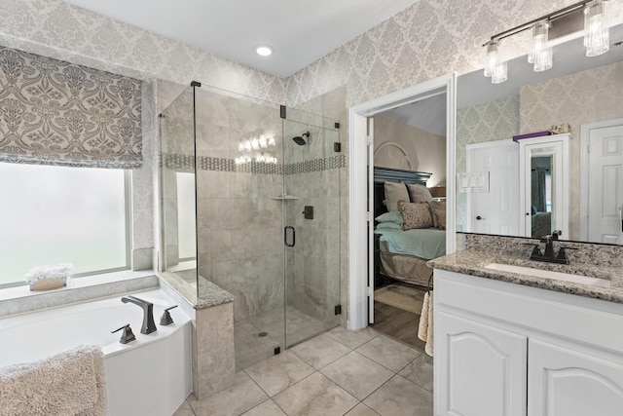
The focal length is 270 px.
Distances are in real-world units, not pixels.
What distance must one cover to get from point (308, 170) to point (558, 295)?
6.76 feet

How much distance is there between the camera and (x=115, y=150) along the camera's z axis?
7.87 feet

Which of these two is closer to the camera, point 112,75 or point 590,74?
point 590,74

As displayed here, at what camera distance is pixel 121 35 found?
223 cm

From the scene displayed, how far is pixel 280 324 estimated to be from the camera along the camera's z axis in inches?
96.3

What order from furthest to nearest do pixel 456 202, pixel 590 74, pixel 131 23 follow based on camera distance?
1. pixel 131 23
2. pixel 456 202
3. pixel 590 74

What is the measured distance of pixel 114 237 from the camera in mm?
2572

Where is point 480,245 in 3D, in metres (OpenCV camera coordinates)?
(1.10, 0.25, 1.78)

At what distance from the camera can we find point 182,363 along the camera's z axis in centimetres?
174

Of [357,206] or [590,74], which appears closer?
[590,74]

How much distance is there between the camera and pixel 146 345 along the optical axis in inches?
61.6

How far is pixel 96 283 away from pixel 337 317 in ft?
7.00

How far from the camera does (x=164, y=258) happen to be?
2525 mm

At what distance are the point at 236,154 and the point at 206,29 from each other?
3.52 ft

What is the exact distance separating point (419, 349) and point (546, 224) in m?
1.39

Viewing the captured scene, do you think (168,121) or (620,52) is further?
(168,121)

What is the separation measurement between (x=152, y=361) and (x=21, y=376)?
58 centimetres

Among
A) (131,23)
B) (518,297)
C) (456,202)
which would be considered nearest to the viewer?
(518,297)

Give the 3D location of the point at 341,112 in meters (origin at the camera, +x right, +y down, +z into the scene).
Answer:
(0.29, -0.92, 2.65)

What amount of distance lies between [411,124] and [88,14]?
427 cm

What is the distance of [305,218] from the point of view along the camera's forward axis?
274 centimetres

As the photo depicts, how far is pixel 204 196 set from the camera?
2.27 m

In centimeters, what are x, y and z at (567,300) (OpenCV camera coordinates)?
(99, 36, 106)
